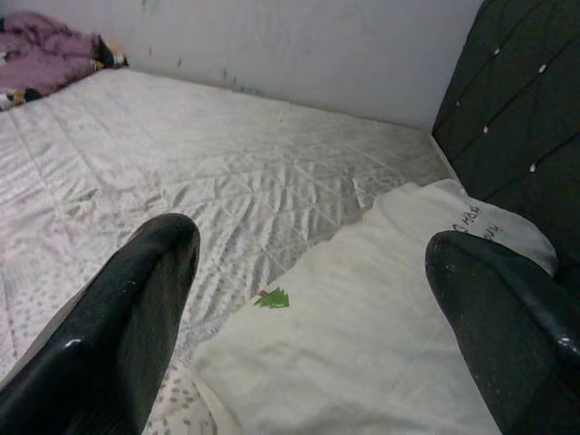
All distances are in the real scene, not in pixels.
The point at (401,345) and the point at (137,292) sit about 0.344 metres from each other.
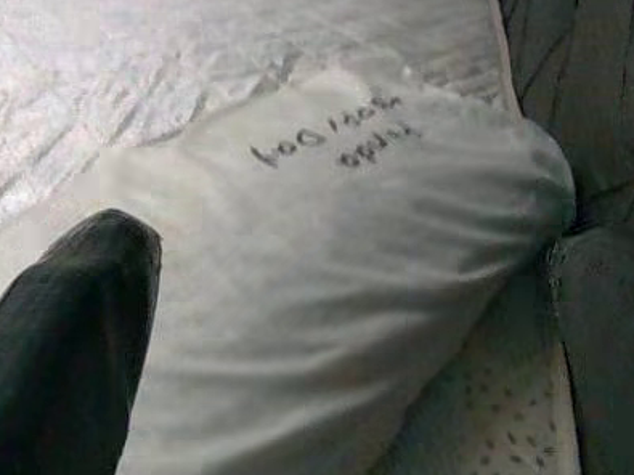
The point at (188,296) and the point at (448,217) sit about 0.194 metres from each other.
